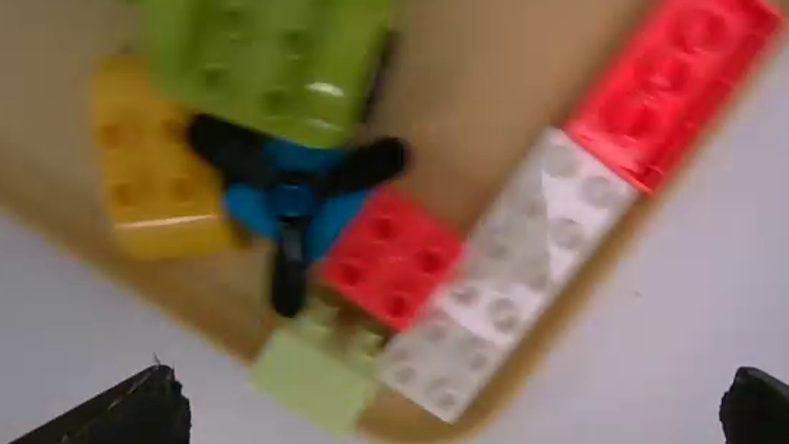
If the white studded strip tows the yellow studded block at x=155, y=171 behind it, which way is the pair heading in the image, left or right?
A: left B: right
-> B
With only rightward moves allowed in the camera's view, which of the yellow studded block at x=155, y=171 or the white studded strip should be moved to close the gap between them?
A: the yellow studded block B: the white studded strip
-> A
